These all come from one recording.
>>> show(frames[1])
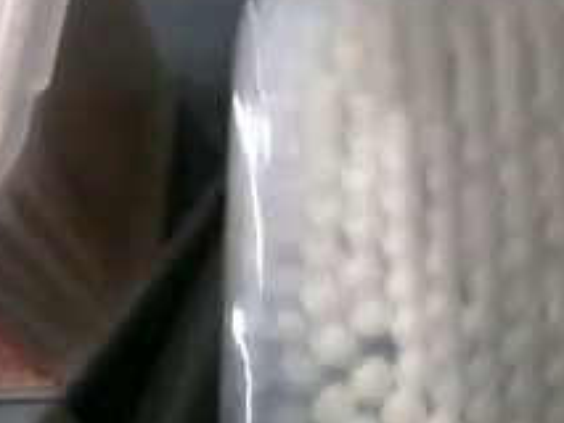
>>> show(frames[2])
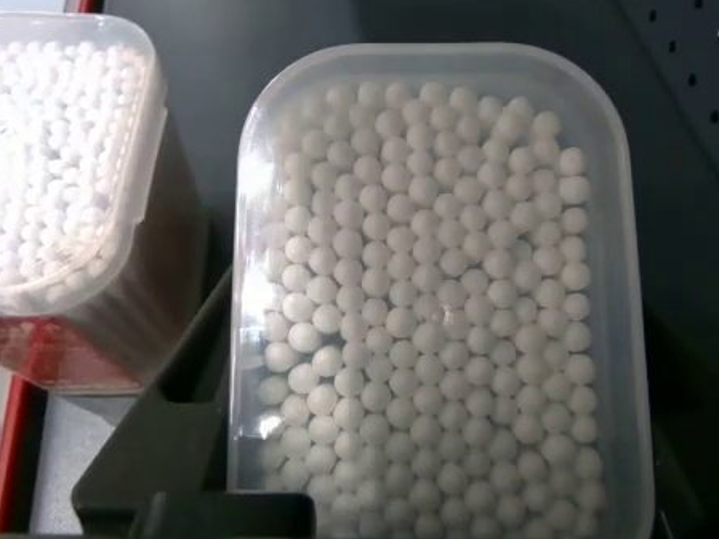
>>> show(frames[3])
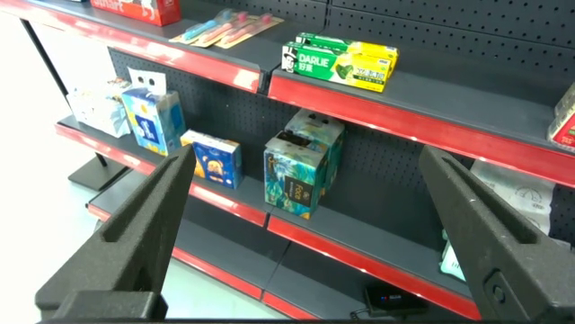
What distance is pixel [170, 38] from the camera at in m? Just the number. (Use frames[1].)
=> 0.232
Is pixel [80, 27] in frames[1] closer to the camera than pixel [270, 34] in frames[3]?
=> Yes.
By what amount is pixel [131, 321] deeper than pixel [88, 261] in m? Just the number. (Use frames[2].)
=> 0.023
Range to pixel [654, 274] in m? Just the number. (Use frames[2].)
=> 0.220
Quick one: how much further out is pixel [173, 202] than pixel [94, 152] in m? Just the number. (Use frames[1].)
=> 0.058
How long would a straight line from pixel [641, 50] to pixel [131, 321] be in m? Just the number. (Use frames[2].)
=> 0.296
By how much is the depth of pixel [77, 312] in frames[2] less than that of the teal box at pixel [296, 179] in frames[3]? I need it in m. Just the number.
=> 0.578
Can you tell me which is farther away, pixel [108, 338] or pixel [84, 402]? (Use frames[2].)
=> pixel [84, 402]
